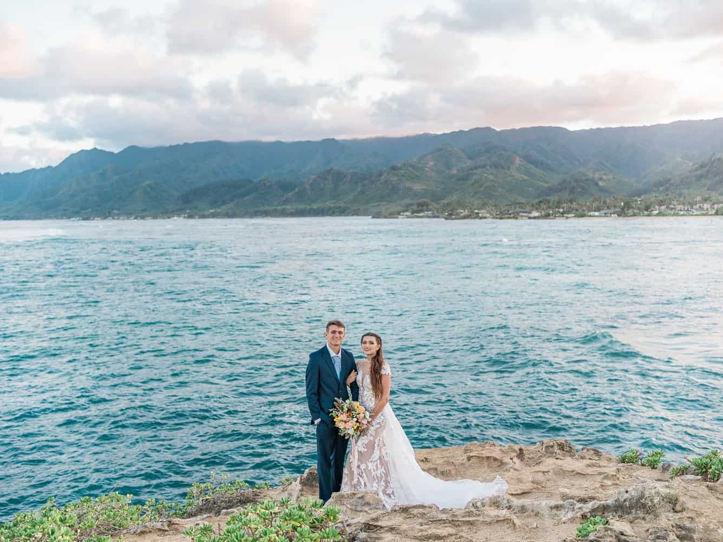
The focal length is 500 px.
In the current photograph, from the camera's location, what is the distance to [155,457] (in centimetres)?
1623

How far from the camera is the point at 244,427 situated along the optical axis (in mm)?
18155

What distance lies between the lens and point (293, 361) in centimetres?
2579

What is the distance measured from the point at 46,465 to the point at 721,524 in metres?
17.8

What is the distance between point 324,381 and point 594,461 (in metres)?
7.87

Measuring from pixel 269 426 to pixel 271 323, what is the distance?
57.8ft

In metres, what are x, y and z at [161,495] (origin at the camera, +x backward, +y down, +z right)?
(-13.95, 6.27, -5.56)

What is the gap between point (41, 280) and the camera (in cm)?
6204

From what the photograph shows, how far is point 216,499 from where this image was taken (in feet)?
39.1

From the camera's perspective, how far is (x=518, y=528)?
7902 mm

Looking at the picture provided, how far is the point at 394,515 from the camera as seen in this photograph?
869cm

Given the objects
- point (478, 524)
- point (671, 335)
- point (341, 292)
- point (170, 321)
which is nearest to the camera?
point (478, 524)

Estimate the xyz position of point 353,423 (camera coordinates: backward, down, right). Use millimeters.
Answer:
(-8990, 2719, -148)

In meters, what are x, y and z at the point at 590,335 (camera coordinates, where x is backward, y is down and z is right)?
(-29.62, 3.77, 13.35)

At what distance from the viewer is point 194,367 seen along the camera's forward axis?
1009 inches

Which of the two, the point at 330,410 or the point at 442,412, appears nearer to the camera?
the point at 330,410

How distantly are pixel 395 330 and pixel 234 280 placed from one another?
3144 cm

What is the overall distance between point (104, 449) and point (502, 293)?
3657 cm

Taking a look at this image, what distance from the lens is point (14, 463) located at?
1624 centimetres

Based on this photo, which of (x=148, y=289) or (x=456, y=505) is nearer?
(x=456, y=505)

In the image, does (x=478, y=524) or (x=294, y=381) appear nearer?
(x=478, y=524)

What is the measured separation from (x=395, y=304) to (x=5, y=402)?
2781cm

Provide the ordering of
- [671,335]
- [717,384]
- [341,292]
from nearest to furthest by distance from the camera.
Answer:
[717,384] < [671,335] < [341,292]
